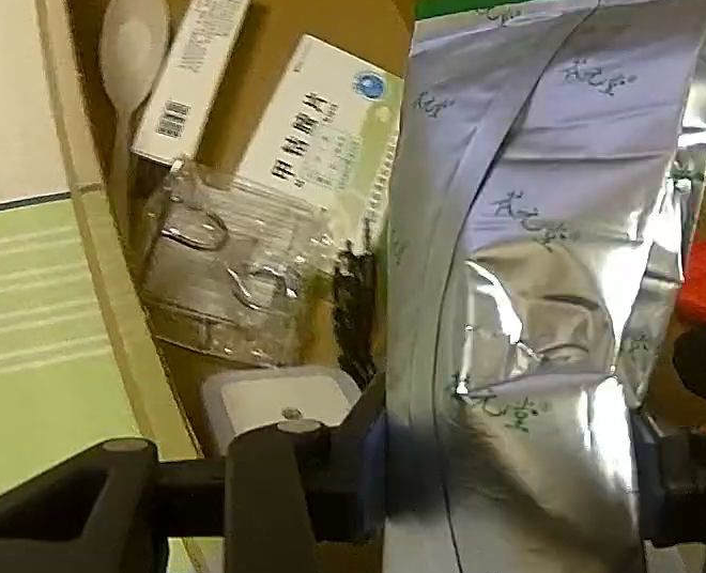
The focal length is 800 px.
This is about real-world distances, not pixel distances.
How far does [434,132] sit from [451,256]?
0.021m

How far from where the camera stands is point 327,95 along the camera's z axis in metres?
0.371

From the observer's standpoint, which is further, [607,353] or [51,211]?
[51,211]

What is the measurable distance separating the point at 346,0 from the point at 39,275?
228 millimetres

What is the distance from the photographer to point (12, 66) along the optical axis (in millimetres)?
355

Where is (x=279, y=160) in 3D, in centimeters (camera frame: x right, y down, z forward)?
(-3.3, -5.5, 35.1)

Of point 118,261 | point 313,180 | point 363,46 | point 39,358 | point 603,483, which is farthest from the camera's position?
point 363,46

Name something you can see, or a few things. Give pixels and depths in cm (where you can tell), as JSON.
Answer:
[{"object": "clear plastic packet", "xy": [229, 258]}, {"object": "tall silver foil pouch", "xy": [561, 203], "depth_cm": 11.6}, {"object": "long white carton", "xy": [201, 58], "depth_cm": 34.2}, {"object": "white medicine box", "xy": [325, 118], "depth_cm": 36.6}, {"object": "open cardboard box", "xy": [80, 74]}, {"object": "white spoon", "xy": [132, 42], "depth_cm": 35.5}]

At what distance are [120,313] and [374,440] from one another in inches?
5.46

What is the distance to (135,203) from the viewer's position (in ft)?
1.082

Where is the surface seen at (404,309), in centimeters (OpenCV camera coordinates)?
(0.8, 0.4, 12.9)

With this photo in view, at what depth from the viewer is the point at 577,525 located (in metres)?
0.109

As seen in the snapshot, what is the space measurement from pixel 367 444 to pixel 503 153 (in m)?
0.049

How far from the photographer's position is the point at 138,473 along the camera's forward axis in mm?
93

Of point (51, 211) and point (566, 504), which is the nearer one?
point (566, 504)

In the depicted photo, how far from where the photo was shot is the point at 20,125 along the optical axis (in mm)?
347

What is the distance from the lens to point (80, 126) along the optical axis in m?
0.224

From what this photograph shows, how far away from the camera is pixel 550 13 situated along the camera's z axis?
0.120 metres
